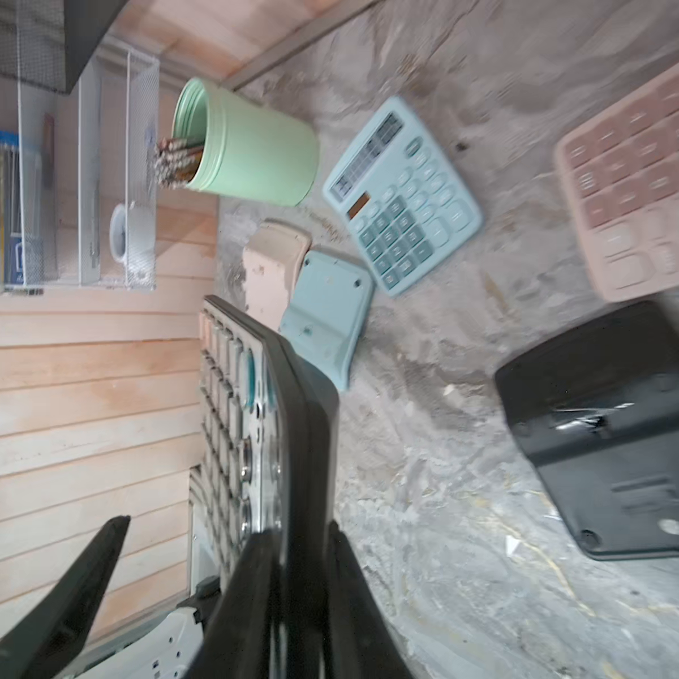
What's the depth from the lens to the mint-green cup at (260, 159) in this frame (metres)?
0.430 metres.
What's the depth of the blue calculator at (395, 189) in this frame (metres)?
0.372 metres.
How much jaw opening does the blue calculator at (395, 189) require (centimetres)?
Around 12.0 centimetres across.
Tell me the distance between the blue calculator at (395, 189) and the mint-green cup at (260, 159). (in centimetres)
Roughly 16.0 centimetres in a straight line.
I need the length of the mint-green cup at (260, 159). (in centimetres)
It's about 17.4 centimetres long.
